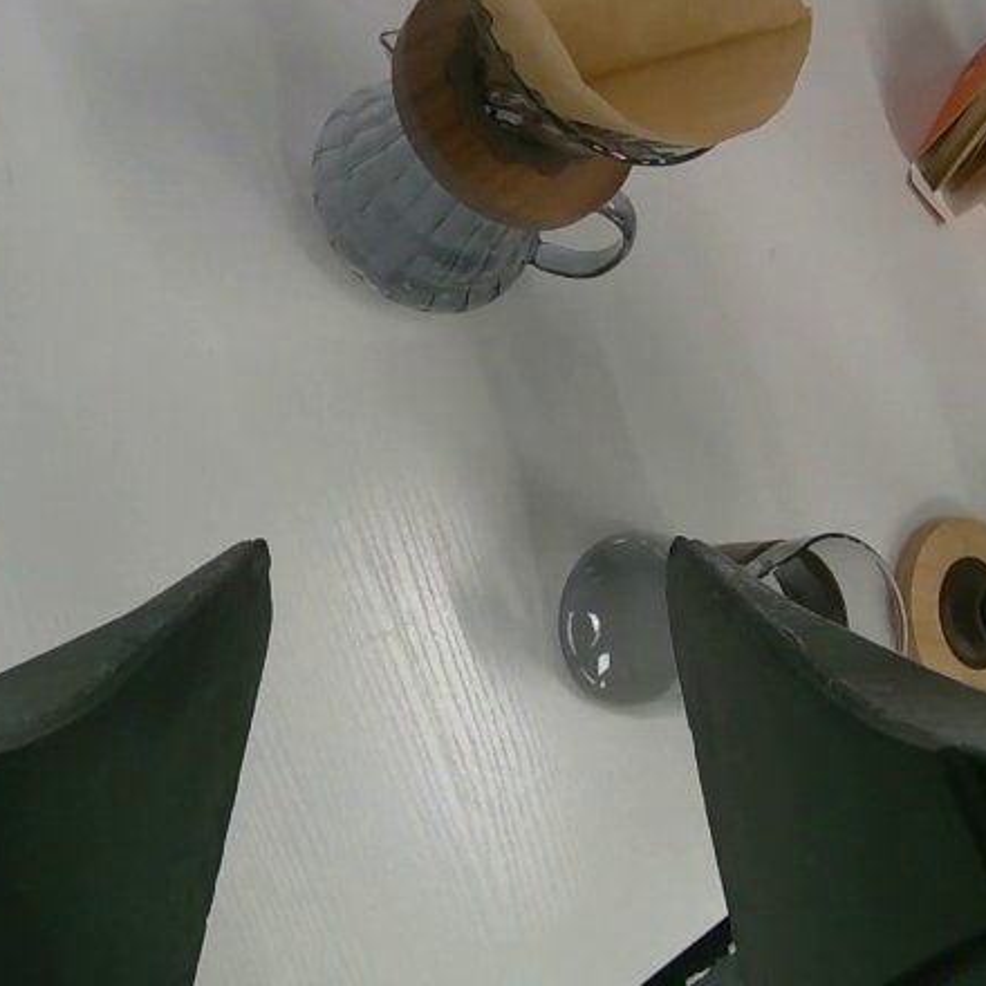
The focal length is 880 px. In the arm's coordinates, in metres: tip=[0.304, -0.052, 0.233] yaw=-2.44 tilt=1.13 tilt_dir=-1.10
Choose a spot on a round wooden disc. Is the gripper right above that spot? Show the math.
Round wooden disc: at (527, 184)
Going straight down, the gripper lands at: (227, 602)
Error right in the image ≈ 0.081 m
Error up in the image ≈ 0.146 m
Image right, in the arm's axes = (cos(yaw), sin(yaw)) = (cos(-2.44), sin(-2.44)) = (-0.764, -0.645)
Image up, in the arm's axes = (-sin(yaw), cos(yaw)) = (0.645, -0.764)
Move = error right · image right + error up · image up = 0.081 · (-0.764, -0.645) + 0.146 · (0.645, -0.764) = (0.032, -0.164) m
Goal = tip + move = (0.304, -0.052) + (0.032, -0.164) = (0.336, -0.216) m
Distance to move = √(0.032² + (-0.164)²) = 0.167 m
Lined up (within 0.02 m)? 0.167 ≥ 0.02, so no
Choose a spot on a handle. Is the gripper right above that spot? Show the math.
Handle: at (568, 263)
Going straight down, the gripper lands at: (227, 602)
Error right in the image ≈ 0.144 m
Error up in the image ≈ 0.157 m
Image right, in the arm's axes = (cos(yaw), sin(yaw)) = (cos(-2.44), sin(-2.44)) = (-0.764, -0.645)
Image up, in the arm's axes = (-sin(yaw), cos(yaw)) = (0.645, -0.764)
Move = error right · image right + error up · image up = 0.144 · (-0.764, -0.645) + 0.157 · (0.645, -0.764) = (-0.009, -0.213) m
Goal = tip + move = (0.304, -0.052) + (-0.009, -0.213) = (0.295, -0.265) m
Distance to move = √((-0.009)² + (-0.213)²) = 0.213 m
Lined up (within 0.02 m)? 0.213 ≥ 0.02, so no
